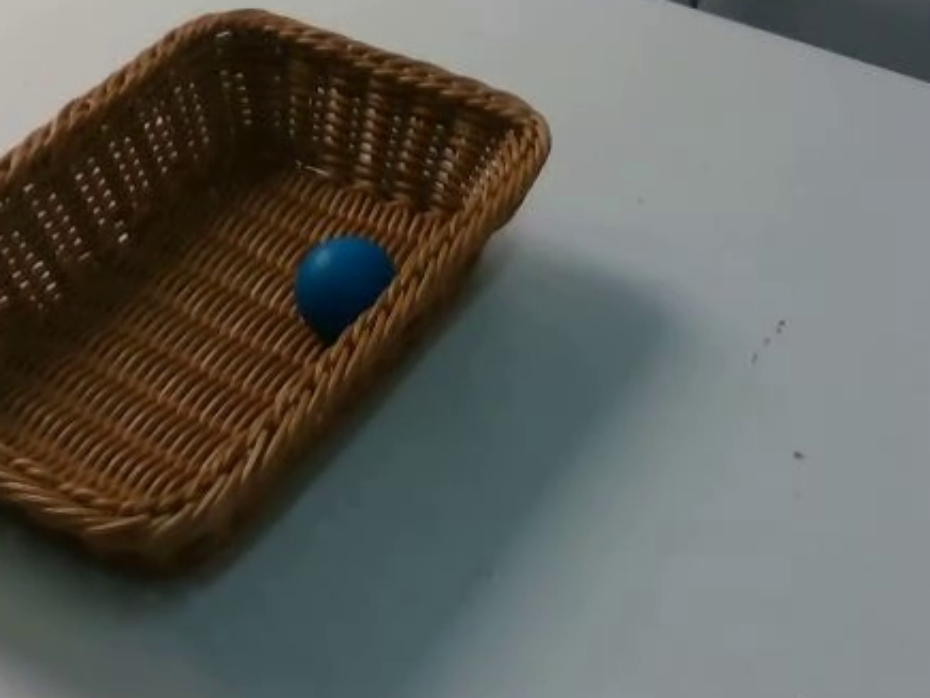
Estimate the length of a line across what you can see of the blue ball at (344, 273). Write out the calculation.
True size ≈ 4.1 cm
Edge pixels: (301, 314), (376, 244)
Size in the image = √((376 − 301)² + (314 − 244)²) = 103 px
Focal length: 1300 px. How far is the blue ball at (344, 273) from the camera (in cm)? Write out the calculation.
Distance from the camera = focal length × true size ÷ size in the image = 1300 × 4.1 ÷ 103 = 51.7 cm
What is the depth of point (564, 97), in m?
0.692
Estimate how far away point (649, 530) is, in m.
0.496
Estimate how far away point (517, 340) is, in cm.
56.8
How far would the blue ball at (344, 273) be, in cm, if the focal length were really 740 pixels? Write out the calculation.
Distance from the camera = focal length × true size ÷ size in the image = 740 × 4.1 ÷ 103 = 29.5 cm
